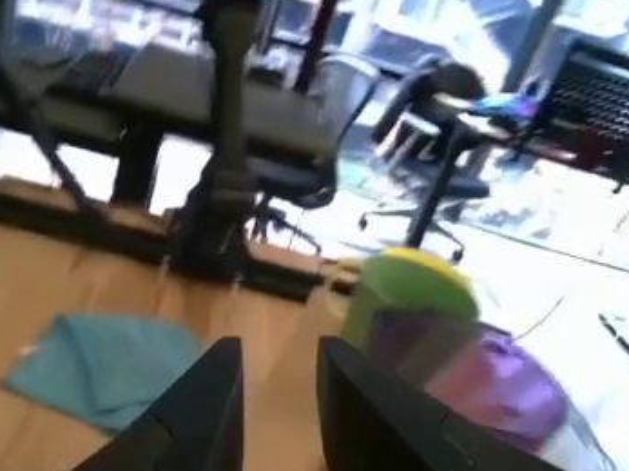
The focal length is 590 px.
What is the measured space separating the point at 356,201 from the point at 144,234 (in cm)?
325.0

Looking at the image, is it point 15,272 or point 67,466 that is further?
point 15,272

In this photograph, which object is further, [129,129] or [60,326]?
[129,129]

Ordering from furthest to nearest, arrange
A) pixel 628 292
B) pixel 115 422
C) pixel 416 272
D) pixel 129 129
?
pixel 628 292 → pixel 129 129 → pixel 115 422 → pixel 416 272

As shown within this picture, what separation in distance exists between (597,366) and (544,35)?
206.0cm

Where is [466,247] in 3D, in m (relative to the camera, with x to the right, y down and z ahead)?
(0.964, 0.081, 3.982)

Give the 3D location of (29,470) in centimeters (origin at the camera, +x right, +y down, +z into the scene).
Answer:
(-24.8, 20.6, 47.7)

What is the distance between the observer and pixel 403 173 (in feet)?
12.35

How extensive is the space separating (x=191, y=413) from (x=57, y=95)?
1.28m

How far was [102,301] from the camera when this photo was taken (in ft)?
2.39

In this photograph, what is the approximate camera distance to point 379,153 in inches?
154.32

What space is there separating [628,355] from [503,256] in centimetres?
98.6

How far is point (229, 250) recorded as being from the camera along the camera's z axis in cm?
89.5

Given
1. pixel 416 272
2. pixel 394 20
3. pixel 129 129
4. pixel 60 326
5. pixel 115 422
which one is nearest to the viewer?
pixel 416 272

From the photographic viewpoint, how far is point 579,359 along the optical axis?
308.9cm

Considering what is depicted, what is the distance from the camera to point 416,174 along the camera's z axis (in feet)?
12.11

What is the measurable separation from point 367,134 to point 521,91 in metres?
1.03

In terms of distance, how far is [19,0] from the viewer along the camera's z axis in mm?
3429

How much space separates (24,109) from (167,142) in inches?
15.20

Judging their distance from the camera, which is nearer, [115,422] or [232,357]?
[232,357]

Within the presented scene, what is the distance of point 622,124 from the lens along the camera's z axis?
7.970ft

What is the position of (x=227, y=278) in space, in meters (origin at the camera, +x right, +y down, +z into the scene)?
(-0.132, 0.064, 0.874)

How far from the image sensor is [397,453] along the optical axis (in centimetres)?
6.9
